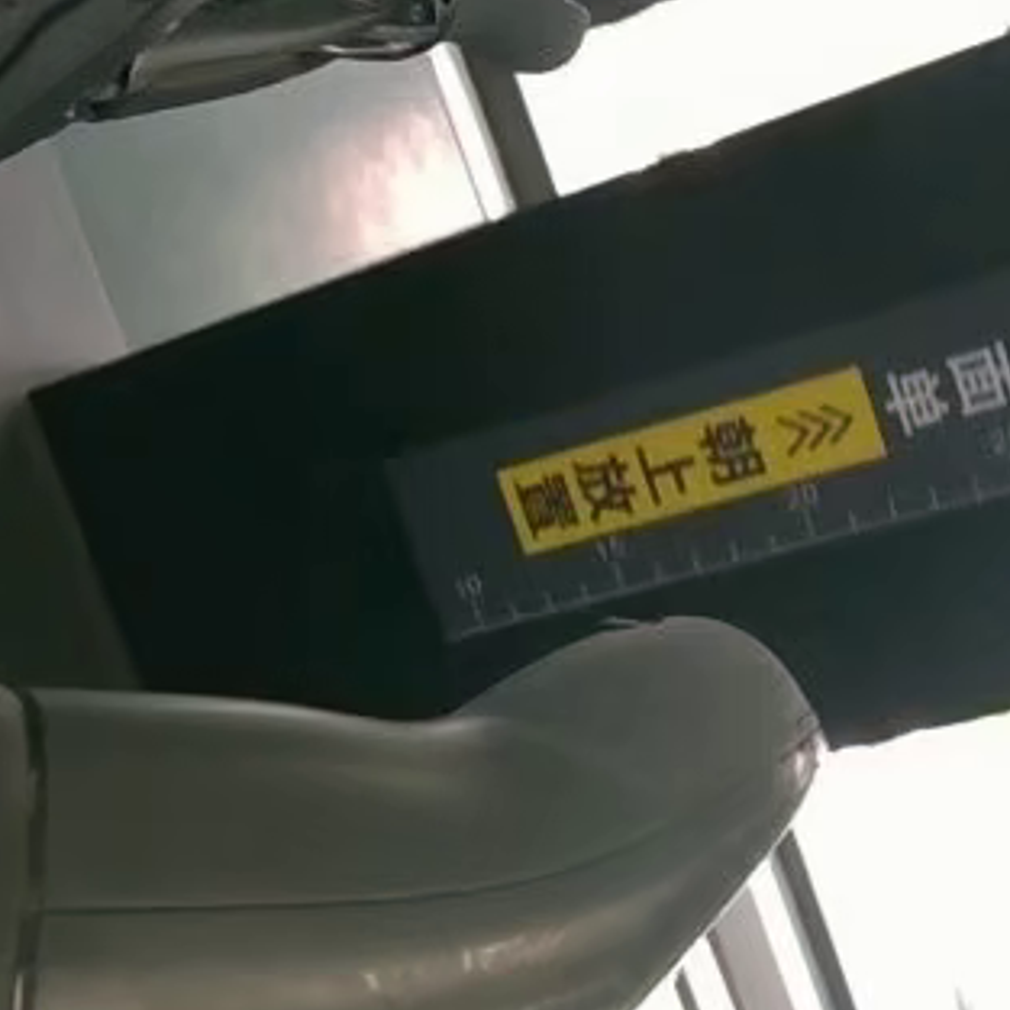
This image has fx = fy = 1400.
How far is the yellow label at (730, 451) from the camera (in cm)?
31.5
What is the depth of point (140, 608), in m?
0.339
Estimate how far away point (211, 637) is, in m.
0.335
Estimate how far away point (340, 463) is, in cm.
32.1
